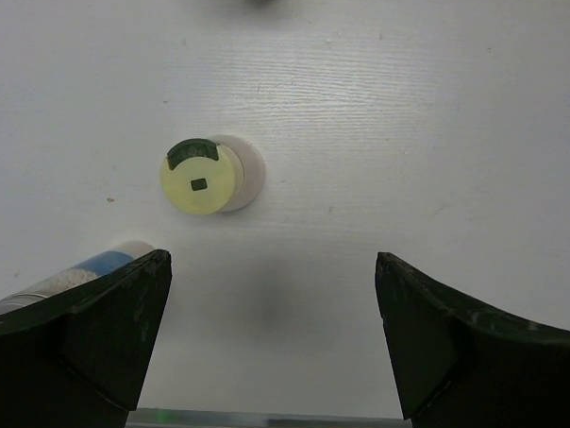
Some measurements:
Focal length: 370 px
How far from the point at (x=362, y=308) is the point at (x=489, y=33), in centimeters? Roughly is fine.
roughly 26 centimeters
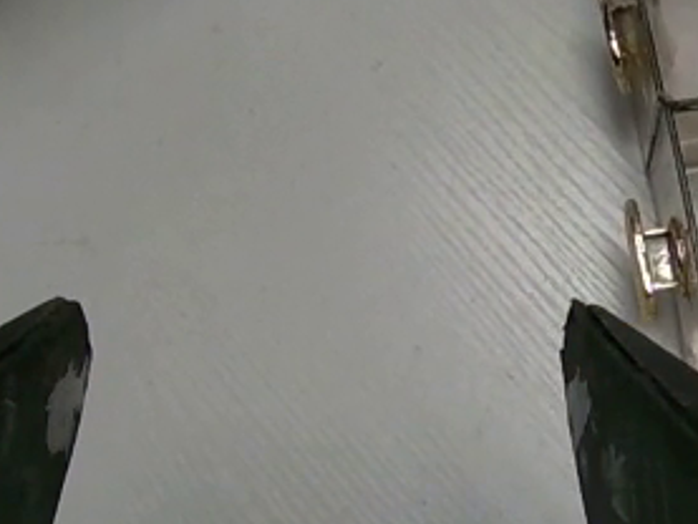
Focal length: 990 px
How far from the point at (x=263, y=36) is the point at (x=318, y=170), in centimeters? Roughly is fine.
roughly 6 centimeters
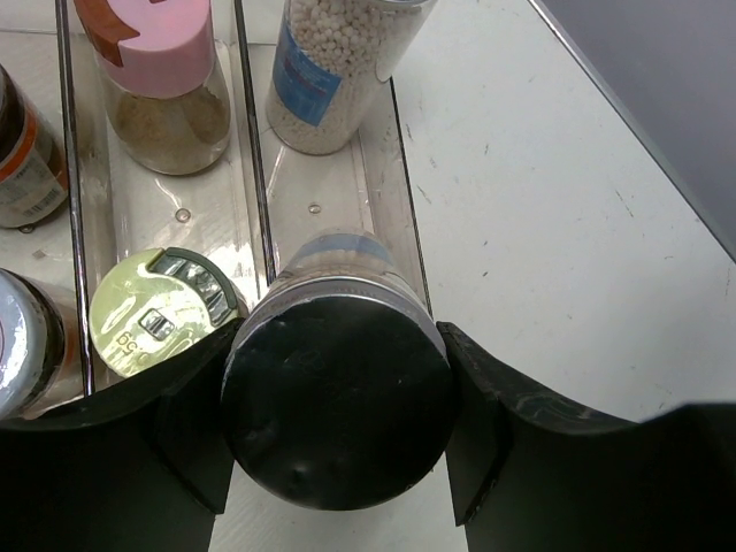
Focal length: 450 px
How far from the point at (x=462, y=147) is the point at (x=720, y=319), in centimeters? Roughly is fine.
roughly 26 centimeters
